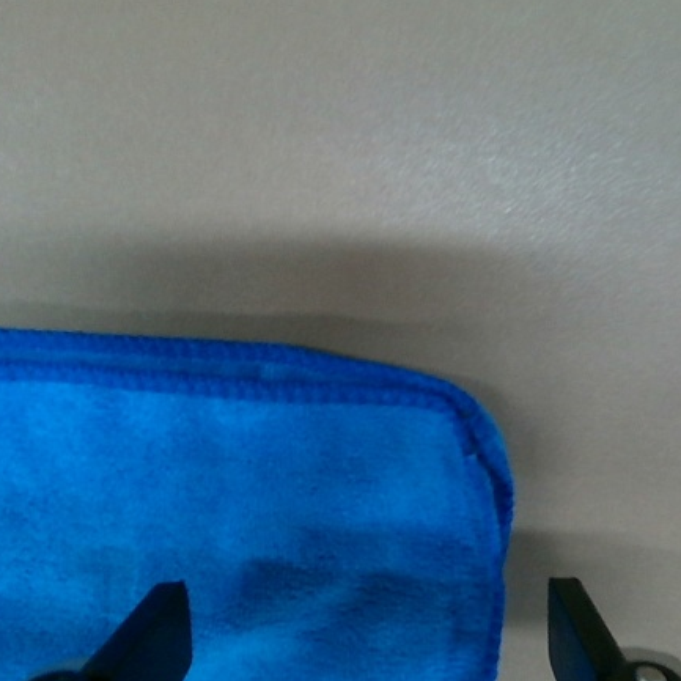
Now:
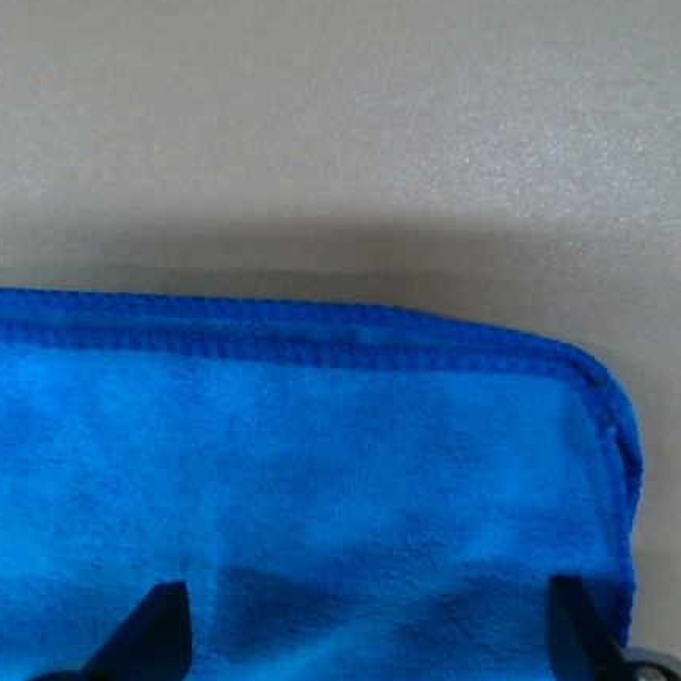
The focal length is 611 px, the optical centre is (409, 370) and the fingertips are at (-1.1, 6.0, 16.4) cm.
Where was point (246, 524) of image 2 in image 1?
[163, 540]
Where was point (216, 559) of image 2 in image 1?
[136, 571]
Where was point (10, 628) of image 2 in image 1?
out of view
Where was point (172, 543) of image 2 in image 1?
[95, 557]
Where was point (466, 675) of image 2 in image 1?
[361, 677]
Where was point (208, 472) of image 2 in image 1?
[128, 492]
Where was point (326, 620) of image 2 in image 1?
[233, 627]
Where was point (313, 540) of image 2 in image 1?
[223, 554]
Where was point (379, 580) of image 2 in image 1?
[281, 590]
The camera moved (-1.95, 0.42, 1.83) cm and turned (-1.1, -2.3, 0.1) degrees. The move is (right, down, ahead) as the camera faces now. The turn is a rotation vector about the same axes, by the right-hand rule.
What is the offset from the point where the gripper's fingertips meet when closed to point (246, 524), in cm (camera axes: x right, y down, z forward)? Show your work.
Same point in image 1: (163, 540)
Lens distortion: small
Without the rotation = (163, 540) rotated by (1.1, 2.3, -0.1) degrees = (193, 525)
Parallax in x = 193 − 246 = -53 px
Pixels from centre = 193 − 409 = -216 px
Depth = (focal length × move right − pixels from centre × move ahead) ÷ parallax = (611 × (-1.95) − (-216) × 1.83) ÷ (-53) = (-1191.45 − (-395.28)) ÷ (-53) = -796.17 ÷ (-53) = 15.0 cm
Right of the camera = (x − centre x) × depth ÷ focal length = (246 − 409) × 15.0 ÷ 611 = -4.0 cm
Down from the camera = (y − centre y) × depth ÷ focal length = (524 − 370) × 15.0 ÷ 611 = 3.8 cm
Offset = (right, down, depth) − fingertips = (-4.0, 3.8, 15.0) − (-1.1, 6.0, 16.4) = (-2.9, -2.2, -1.4) cm
Between the fingers? no
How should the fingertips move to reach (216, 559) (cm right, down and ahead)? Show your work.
Same point in image 1: (136, 571)
Lens distortion: small
Without the rotation = (136, 571) rotated by (1.1, 2.3, -0.1) degrees = (167, 555)
Parallax in x = 167 − 216 = -49 px
Pixels from centre = 167 − 409 = -242 px
Depth = (focal length × move right − pixels from centre × move ahead) ÷ parallax = (611 × (-1.95) − (-242) × 1.83) ÷ (-49) = (-1191.45 − (-442.86)) ÷ (-49) = -748.59 ÷ (-49) = 15.3 cm
Right of the camera = (x − centre x) × depth ÷ focal length = (216 − 409) × 15.3 ÷ 611 = -4.8 cm
Down from the camera = (y − centre y) × depth ÷ focal length = (559 − 370) × 15.3 ÷ 611 = 4.7 cm
Offset = (right, down, depth) − fingertips = (-4.8, 4.7, 15.3) − (-1.1, 6.0, 16.4) = (-3.7, -1.3, -1.1) cm
Between the fingers? maybe
